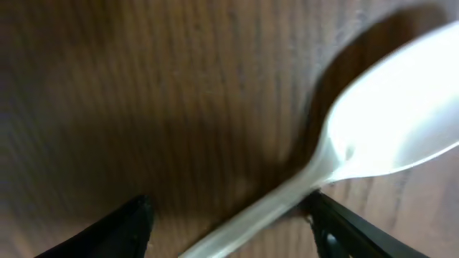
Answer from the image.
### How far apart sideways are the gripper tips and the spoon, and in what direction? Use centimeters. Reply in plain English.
From here, 5.5 centimeters to the right.

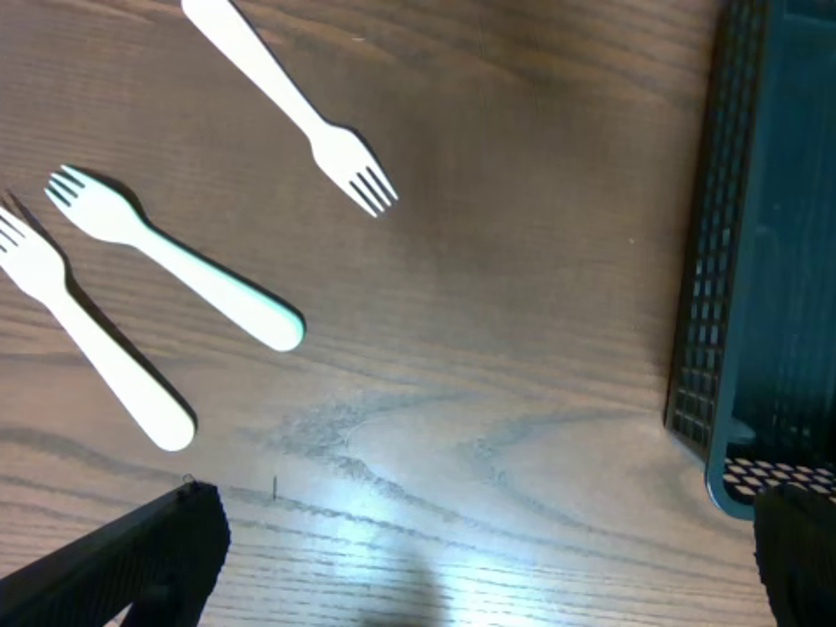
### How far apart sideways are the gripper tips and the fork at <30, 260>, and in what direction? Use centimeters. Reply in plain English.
From here, 24.2 centimeters to the left.

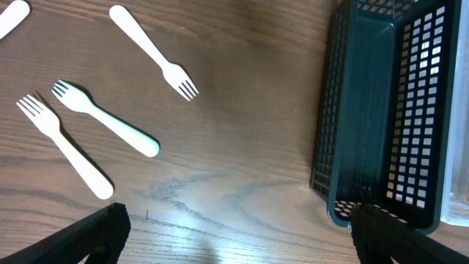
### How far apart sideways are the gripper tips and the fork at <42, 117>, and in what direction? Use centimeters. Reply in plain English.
From here, 24.9 centimeters to the left.

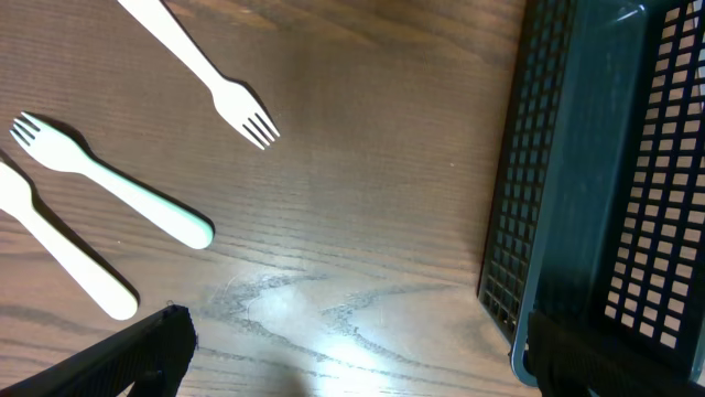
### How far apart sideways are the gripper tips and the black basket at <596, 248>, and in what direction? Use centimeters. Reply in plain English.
From here, 20.5 centimeters to the right.

